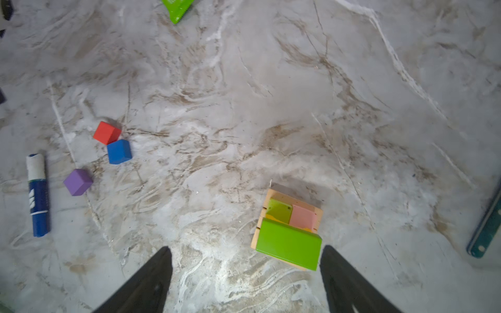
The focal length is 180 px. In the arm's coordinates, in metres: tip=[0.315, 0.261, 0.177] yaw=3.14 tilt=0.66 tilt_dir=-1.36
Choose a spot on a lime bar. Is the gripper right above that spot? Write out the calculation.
Lime bar: at (280, 210)
Going straight down, the gripper lands at: (258, 223)
Offset right in the image ≈ 0.024 m
Offset up in the image ≈ 0.007 m
Image right, in the arm's axes = (cos(yaw), sin(yaw)) = (cos(3.14), sin(3.14)) = (-1.000, 0.002)
Image up, in the arm's axes = (-sin(yaw), cos(yaw)) = (-0.002, -1.000)
Move = offset right × image right + offset up × image up = 0.024 × (-1.000, 0.002) + 0.007 × (-0.002, -1.000) = (-0.024, -0.007) m
Goal = tip + move = (0.315, 0.261) + (-0.024, -0.007) = (0.291, 0.254) m
Distance to move = √((-0.024)² + (-0.007)²) = 0.025 m
Lined up (within 0.02 m)? 0.025 ≥ 0.02, so no
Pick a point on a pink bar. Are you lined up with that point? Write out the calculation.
Pink bar: at (302, 216)
Going straight down, the gripper lands at: (258, 223)
Offset right in the image ≈ 0.049 m
Offset up in the image ≈ 0.000 m
Image right, in the arm's axes = (cos(yaw), sin(yaw)) = (cos(3.14), sin(3.14)) = (-1.000, 0.002)
Image up, in the arm's axes = (-sin(yaw), cos(yaw)) = (-0.002, -1.000)
Move = offset right × image right + offset up × image up = 0.049 × (-1.000, 0.002) + 0.000 × (-0.002, -1.000) = (-0.049, 0.000) m
Goal = tip + move = (0.315, 0.261) + (-0.049, 0.000) = (0.266, 0.261) m
Distance to move = √((-0.049)² + 0.000²) = 0.049 m
Lined up (within 0.02 m)? 0.049 ≥ 0.02, so no
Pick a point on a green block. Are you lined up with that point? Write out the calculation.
Green block: at (288, 244)
Going straight down, the gripper lands at: (258, 223)
Offset right in the image ≈ 0.029 m
Offset up in the image ≈ -0.017 m
Image right, in the arm's axes = (cos(yaw), sin(yaw)) = (cos(3.14), sin(3.14)) = (-1.000, 0.002)
Image up, in the arm's axes = (-sin(yaw), cos(yaw)) = (-0.002, -1.000)
Move = offset right × image right + offset up × image up = 0.029 × (-1.000, 0.002) + (-0.017) × (-0.002, -1.000) = (-0.029, 0.017) m
Goal = tip + move = (0.315, 0.261) + (-0.029, 0.017) = (0.286, 0.278) m
Distance to move = √((-0.029)² + 0.017²) = 0.034 m
Lined up (within 0.02 m)? 0.034 ≥ 0.02, so no
